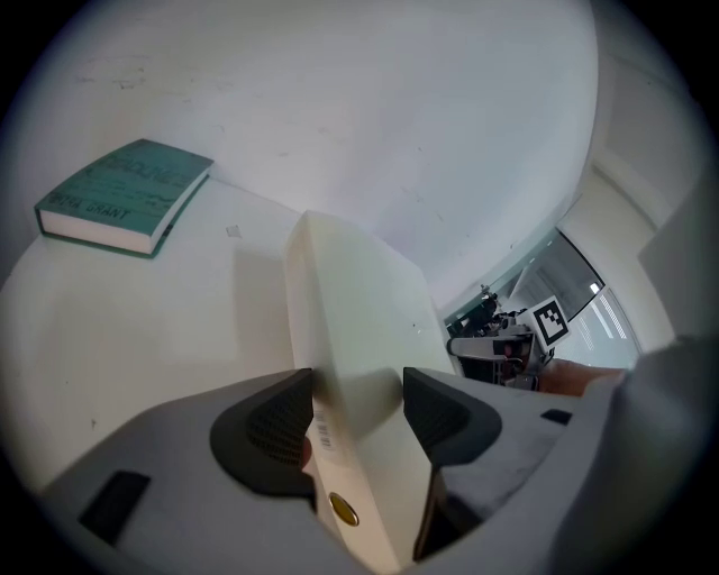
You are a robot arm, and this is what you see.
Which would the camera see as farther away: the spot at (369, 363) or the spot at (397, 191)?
spot at (397, 191)

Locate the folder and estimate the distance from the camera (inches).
(358, 338), 3.9 inches

